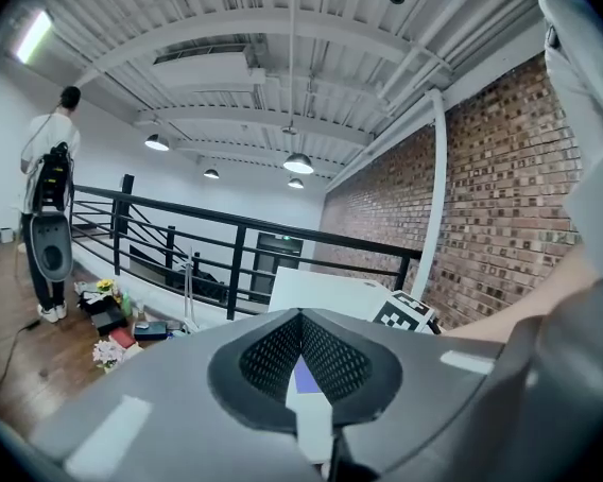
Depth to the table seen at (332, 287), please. 0.726 metres
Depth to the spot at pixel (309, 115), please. 2.473 metres
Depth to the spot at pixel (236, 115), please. 2.398 metres
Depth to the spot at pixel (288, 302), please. 0.508 metres
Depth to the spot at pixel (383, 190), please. 2.127 metres
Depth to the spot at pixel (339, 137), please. 2.594 metres
